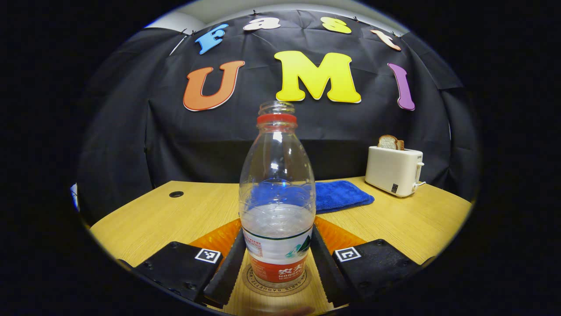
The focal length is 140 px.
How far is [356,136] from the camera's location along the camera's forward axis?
0.468 m

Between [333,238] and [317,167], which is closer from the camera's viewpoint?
[333,238]

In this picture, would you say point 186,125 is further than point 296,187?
Yes

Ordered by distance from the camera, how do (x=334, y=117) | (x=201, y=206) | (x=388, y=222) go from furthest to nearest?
(x=334, y=117), (x=201, y=206), (x=388, y=222)

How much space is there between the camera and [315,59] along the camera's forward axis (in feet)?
1.393

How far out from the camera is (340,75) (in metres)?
0.426

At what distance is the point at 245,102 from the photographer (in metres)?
0.476

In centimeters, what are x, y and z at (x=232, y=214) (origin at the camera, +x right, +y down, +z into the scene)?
(-10.4, 13.3, 28.2)

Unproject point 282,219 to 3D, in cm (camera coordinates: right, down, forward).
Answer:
(0.2, 4.2, 8.4)

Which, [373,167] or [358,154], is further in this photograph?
[358,154]

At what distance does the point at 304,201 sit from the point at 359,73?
643 mm

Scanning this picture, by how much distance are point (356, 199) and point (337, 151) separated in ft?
0.844

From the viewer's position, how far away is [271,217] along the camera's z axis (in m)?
0.084

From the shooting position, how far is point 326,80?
439 mm

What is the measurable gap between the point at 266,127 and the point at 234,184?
448mm

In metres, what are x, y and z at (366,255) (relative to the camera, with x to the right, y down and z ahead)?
(0.052, 0.063, 0.053)

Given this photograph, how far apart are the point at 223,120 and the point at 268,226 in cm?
50.4

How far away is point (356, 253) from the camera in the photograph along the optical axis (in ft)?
0.187

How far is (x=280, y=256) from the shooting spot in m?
0.083

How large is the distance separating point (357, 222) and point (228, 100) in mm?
598

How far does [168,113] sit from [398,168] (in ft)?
2.944

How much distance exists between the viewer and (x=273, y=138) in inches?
3.76

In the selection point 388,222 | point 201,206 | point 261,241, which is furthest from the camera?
point 201,206
